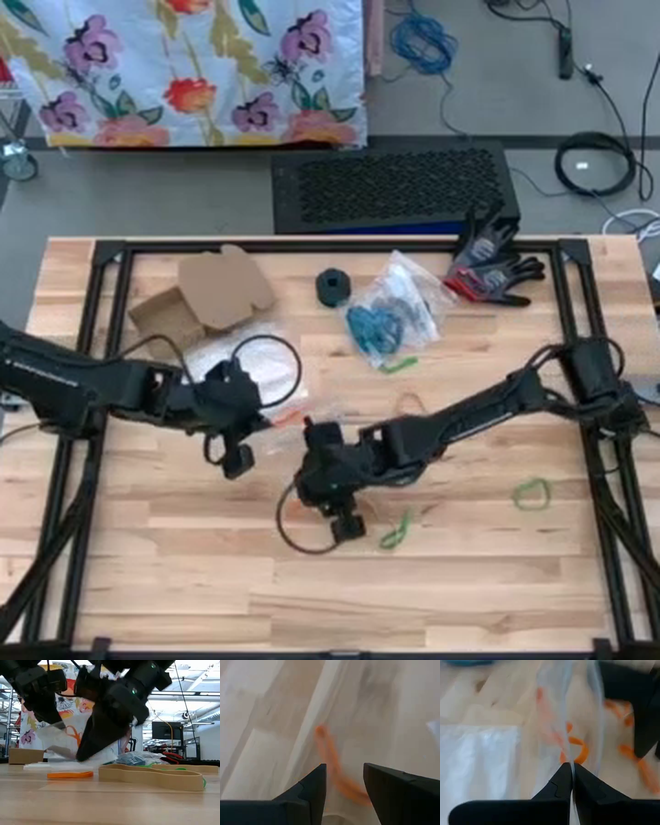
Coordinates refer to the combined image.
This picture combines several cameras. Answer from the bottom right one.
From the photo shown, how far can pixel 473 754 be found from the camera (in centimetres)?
20.5

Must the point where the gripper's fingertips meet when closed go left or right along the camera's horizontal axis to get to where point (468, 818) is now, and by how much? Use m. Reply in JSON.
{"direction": "left", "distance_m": 0.036}

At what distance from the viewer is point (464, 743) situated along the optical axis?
21.0 centimetres

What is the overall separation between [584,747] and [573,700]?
85 millimetres

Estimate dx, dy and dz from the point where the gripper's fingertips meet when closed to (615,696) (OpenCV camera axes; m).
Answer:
(0.038, -0.058, 0.012)

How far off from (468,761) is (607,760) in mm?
193

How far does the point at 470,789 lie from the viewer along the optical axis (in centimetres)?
18.8

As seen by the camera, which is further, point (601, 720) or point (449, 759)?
point (601, 720)

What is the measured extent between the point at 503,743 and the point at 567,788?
165 mm

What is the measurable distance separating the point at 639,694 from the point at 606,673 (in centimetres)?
3.1

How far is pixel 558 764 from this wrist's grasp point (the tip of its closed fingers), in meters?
0.099

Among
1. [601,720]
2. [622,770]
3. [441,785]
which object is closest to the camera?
[441,785]

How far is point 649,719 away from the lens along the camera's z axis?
0.461 ft

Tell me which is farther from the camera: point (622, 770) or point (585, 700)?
point (585, 700)

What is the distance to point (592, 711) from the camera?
24.3 centimetres

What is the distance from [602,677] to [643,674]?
3.2 cm

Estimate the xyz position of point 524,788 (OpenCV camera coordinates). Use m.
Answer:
(-0.033, 0.059, 0.192)

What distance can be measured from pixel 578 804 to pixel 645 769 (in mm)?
182

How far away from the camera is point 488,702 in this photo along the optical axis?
0.236 meters

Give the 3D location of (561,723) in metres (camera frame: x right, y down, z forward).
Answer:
(0.018, -0.029, 0.231)

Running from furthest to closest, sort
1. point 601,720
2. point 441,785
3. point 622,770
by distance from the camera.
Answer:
point 601,720, point 622,770, point 441,785

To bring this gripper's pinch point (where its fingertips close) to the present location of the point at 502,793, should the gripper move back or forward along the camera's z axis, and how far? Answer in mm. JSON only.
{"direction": "forward", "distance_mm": 80}

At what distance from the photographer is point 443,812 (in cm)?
17.7

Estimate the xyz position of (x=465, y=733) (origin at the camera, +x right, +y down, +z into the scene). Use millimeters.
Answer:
(-119, -13, 215)

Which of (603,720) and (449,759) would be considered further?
(603,720)

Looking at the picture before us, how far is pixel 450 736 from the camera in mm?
212

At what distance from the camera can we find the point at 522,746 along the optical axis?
21.3 centimetres
